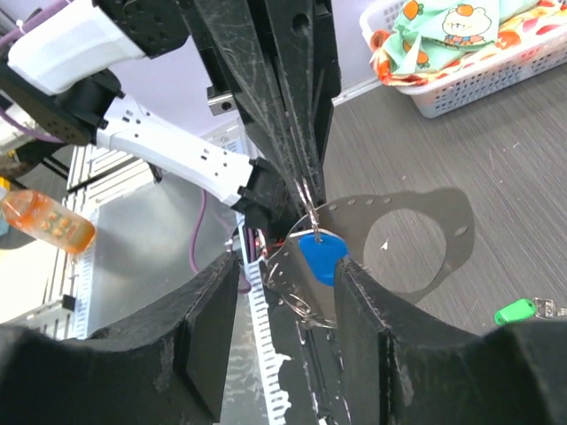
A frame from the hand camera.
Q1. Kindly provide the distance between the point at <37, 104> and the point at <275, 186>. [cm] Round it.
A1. 30 cm

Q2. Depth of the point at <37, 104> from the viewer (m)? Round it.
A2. 0.42 m

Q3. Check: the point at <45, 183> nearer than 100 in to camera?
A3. yes

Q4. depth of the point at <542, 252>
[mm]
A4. 474 mm

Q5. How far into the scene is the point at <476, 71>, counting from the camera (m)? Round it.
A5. 0.54 m

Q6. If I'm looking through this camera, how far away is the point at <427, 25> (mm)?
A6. 612 mm

